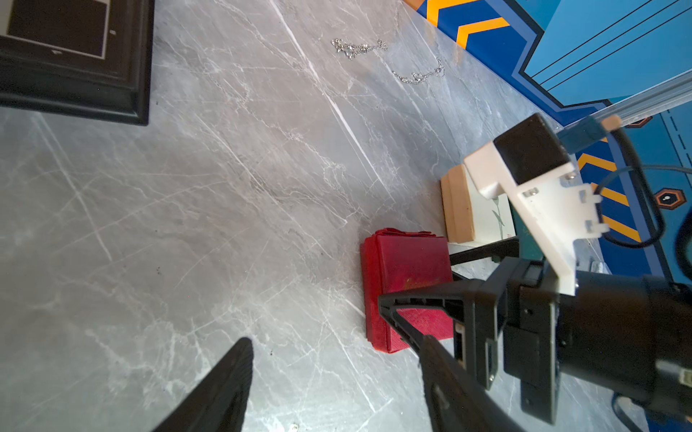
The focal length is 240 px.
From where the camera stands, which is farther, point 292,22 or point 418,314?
point 292,22

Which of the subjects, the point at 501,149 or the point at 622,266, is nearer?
the point at 501,149

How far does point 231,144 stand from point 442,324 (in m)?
0.222

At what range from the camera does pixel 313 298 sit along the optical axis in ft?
0.650

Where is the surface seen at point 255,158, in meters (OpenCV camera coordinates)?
(-0.069, -0.042, 0.203)

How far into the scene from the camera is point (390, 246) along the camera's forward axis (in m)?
0.207

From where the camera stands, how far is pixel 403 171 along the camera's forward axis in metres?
0.288

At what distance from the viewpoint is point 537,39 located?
18.53 inches

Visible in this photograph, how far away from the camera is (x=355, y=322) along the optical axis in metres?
0.212

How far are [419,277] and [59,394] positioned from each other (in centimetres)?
23.2

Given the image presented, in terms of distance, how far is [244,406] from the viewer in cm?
8.6

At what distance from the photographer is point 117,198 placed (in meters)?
0.152

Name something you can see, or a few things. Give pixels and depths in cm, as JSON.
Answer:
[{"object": "tan box", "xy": [458, 210], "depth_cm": 28.5}]

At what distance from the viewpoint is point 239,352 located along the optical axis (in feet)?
0.270

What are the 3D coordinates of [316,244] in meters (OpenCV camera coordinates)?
(-0.020, 0.026, 0.211)

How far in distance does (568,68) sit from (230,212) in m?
0.735

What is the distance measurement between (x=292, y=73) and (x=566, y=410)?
0.537 m
